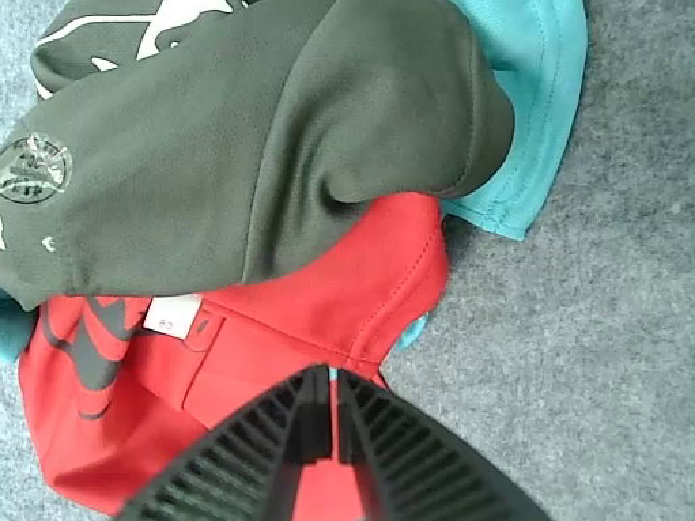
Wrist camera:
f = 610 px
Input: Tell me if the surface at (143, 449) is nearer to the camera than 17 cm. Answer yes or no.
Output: no
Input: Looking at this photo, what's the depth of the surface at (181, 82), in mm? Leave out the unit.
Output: 190
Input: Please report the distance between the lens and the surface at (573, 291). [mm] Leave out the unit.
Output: 252
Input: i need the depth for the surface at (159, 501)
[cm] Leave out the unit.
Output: 9.2
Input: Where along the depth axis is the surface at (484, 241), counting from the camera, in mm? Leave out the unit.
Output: 260
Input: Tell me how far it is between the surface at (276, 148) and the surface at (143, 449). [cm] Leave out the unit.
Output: 16.3
